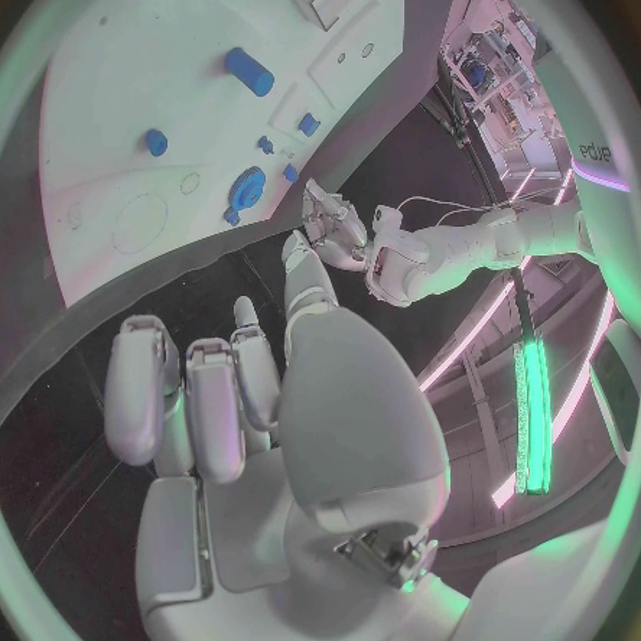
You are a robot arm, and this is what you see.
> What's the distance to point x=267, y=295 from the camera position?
918mm.
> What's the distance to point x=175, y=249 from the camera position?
213mm.
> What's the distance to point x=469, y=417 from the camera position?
2079mm.
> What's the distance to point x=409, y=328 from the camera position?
1220mm.
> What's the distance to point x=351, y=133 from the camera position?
375mm.
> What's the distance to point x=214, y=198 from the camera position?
212mm.
